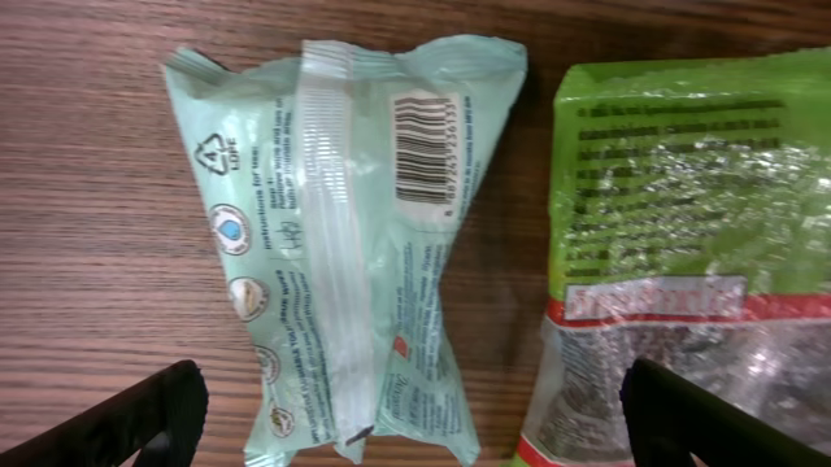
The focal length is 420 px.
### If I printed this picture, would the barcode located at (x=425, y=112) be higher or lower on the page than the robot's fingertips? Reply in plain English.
In the picture, the barcode located at (x=425, y=112) appears higher than the robot's fingertips.

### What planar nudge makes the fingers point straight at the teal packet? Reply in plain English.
Move 1.5 cm to the left and 5.2 cm up.

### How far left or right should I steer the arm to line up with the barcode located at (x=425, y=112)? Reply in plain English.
That's 0.3 cm to the right.

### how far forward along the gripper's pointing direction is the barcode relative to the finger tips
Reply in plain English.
The barcode is 1.7 cm ahead.

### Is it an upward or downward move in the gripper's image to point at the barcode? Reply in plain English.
Up in the wrist-cam view.

